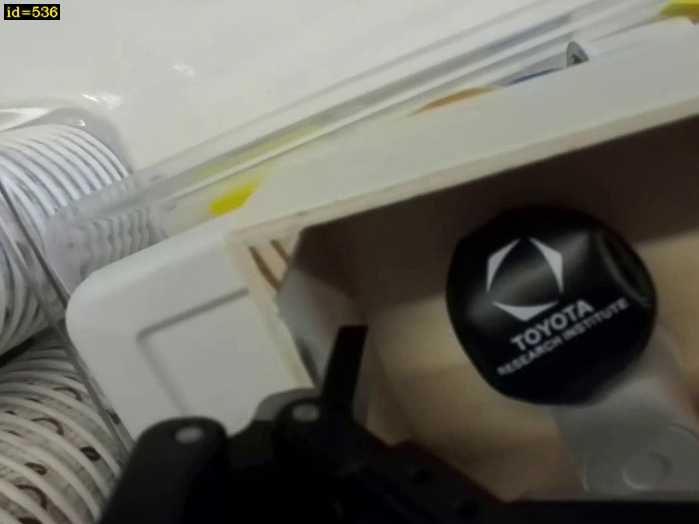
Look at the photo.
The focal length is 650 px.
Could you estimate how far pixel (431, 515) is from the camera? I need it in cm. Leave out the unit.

8.2

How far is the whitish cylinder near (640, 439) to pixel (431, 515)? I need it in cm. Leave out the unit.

11.7

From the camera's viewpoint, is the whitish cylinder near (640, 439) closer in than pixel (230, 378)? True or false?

True.

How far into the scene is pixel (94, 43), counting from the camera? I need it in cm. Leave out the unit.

33.2

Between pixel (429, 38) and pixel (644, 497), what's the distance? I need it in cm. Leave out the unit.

21.8

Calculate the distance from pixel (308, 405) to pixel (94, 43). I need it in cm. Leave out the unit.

27.6

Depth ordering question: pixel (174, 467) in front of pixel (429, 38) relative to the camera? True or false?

True.

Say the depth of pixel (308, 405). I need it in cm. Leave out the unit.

11.8

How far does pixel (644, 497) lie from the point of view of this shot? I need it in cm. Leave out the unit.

17.6

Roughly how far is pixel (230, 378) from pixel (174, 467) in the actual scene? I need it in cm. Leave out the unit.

13.4

